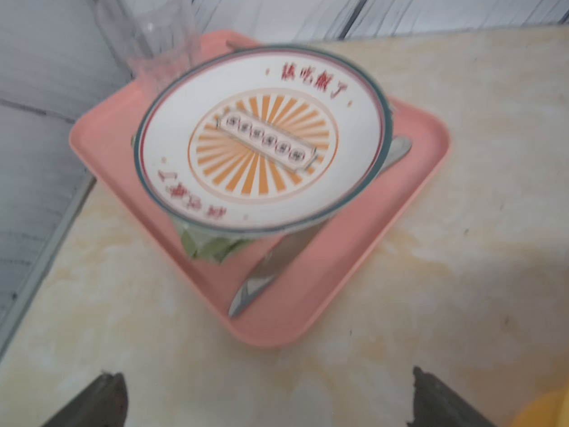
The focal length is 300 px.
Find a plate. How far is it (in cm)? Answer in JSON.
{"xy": [262, 142], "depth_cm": 24.0}
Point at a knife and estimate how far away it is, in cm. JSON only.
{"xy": [289, 248], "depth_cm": 20.6}
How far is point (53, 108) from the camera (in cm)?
31.8
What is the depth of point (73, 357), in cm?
19.6
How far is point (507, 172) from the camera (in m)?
0.220
